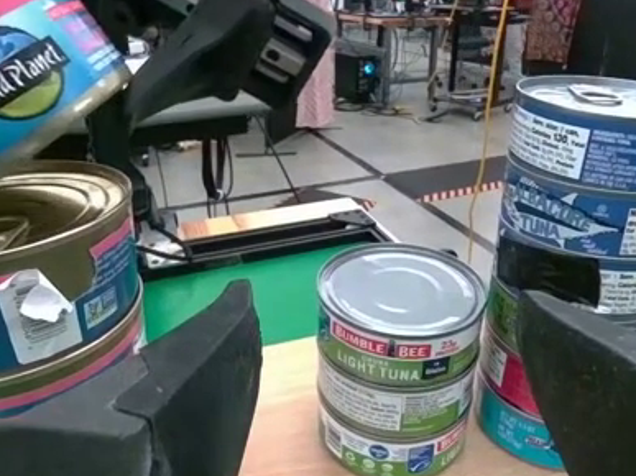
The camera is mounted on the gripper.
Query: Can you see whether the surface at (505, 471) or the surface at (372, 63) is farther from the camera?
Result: The surface at (372, 63).
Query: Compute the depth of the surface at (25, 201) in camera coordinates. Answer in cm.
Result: Around 18.8 centimetres.
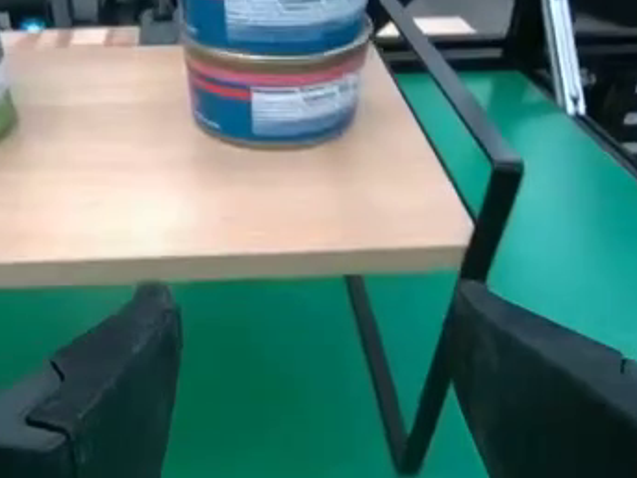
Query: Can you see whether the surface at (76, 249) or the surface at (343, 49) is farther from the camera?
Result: The surface at (343, 49).
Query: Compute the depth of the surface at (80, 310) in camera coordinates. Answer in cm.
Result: Around 39.1 centimetres.
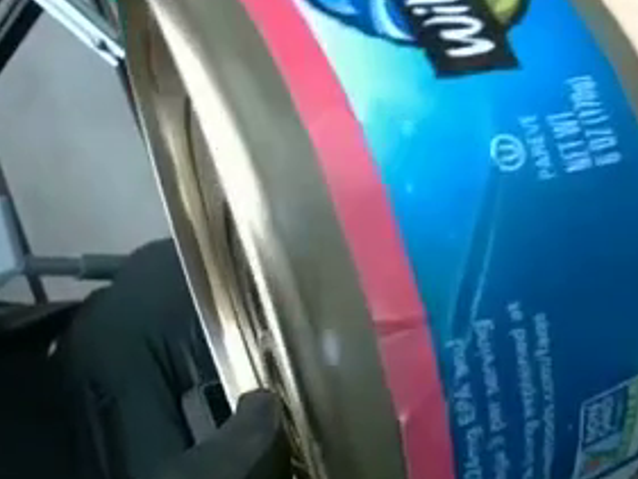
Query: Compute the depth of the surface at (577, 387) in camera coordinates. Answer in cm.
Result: Around 7.6 centimetres.
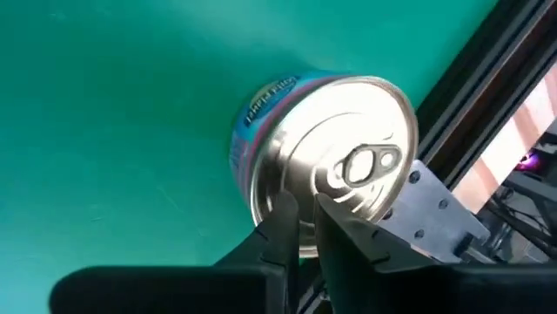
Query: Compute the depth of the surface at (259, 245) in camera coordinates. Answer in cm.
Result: Around 6.6 centimetres.
